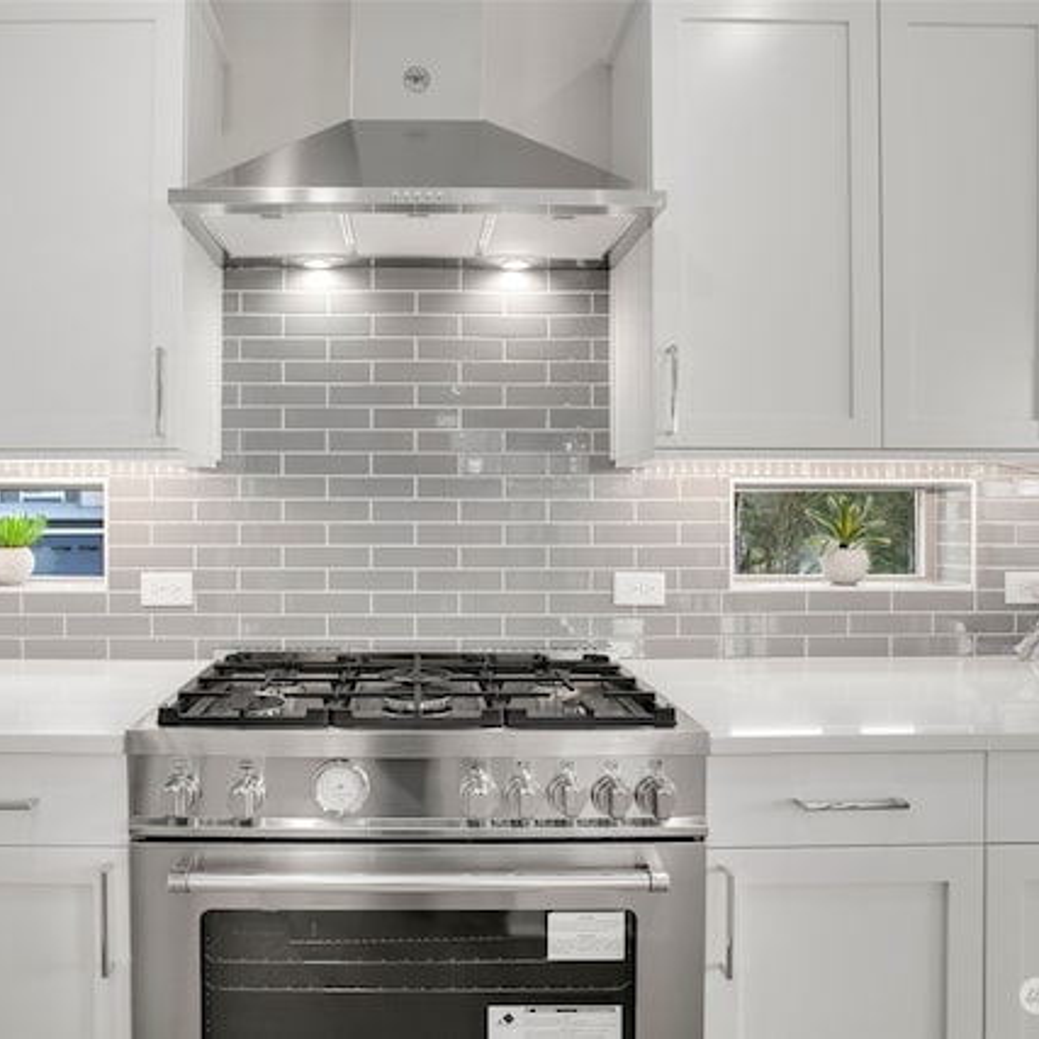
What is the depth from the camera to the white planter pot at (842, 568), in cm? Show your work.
Edge pixels: (820, 565), (870, 565)
Actual size across the line of sight ~ 12.8 cm
Apparent size = 870 - 820 = 50 px
Focal length ~ 970 px
Depth = focal length * actual size / apparent size = 970 * 12.8 / 50 = 248.3 cm
